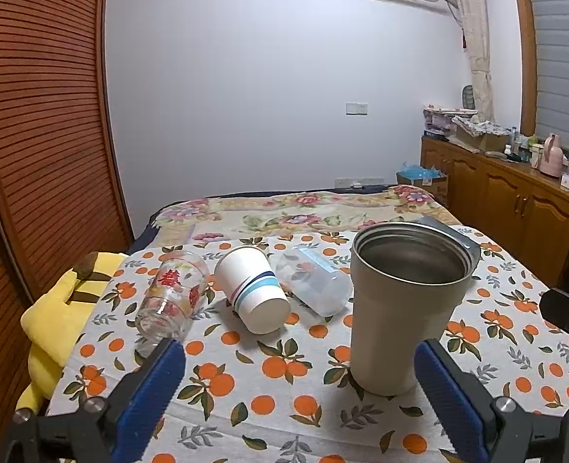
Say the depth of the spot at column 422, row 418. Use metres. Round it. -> 0.2
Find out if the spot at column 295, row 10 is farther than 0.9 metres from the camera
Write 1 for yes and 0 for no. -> 1
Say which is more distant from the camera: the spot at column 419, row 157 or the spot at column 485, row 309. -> spot at column 419, row 157
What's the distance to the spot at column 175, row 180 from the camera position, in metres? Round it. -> 2.2
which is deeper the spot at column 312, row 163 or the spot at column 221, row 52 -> spot at column 312, row 163
